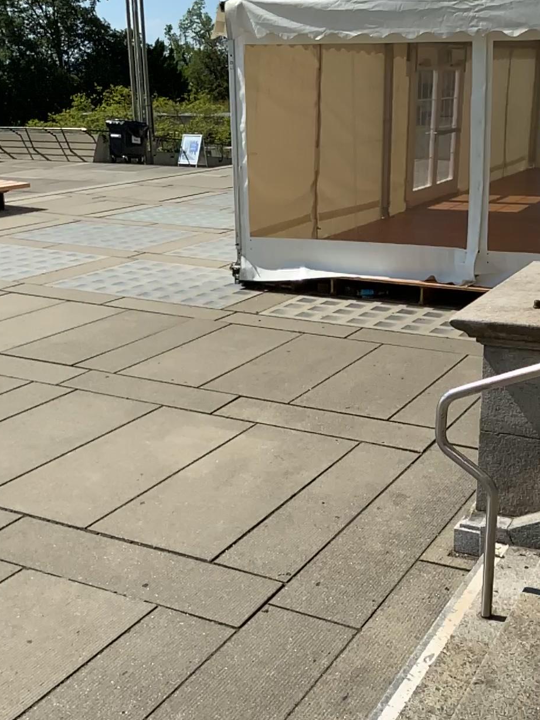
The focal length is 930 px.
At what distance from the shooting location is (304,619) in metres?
3.80

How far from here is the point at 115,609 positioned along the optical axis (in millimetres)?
3927

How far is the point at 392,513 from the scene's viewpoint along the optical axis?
468 centimetres

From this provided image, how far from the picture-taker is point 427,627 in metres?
3.66

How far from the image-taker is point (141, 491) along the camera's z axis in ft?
16.1

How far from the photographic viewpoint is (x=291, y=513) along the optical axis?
469 cm

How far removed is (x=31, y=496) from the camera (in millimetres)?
4915

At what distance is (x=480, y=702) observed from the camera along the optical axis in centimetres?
282

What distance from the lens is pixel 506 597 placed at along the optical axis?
11.9 feet
